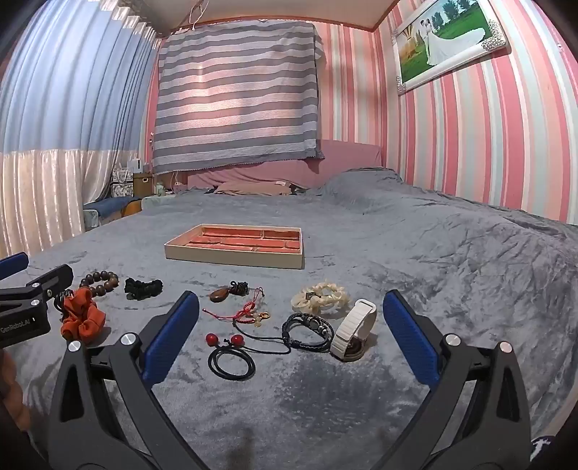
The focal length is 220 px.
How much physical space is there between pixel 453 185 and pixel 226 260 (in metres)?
1.403

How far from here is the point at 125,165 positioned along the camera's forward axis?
6.460 feet

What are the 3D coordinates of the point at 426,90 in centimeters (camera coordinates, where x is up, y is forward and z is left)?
(107.3, 122.6, -106.6)

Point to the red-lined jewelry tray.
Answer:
(234,247)

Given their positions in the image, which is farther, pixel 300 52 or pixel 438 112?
pixel 300 52

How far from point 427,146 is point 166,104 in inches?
98.71

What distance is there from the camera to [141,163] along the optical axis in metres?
2.004

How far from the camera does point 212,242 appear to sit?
63.3cm

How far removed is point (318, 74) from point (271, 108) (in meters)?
0.703

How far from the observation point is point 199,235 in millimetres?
679

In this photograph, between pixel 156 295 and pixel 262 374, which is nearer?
pixel 262 374

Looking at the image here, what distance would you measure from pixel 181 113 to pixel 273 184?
1.249 metres

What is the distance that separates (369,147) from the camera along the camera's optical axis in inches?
83.93

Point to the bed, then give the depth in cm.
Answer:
(452, 271), 39.3 cm

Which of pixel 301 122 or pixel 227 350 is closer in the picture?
pixel 227 350

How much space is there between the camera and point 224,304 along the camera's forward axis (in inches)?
12.86

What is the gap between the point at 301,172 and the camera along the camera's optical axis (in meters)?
2.112

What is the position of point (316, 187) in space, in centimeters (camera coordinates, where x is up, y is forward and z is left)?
(41.3, 212.9, -27.6)

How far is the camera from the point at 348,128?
2.157 meters
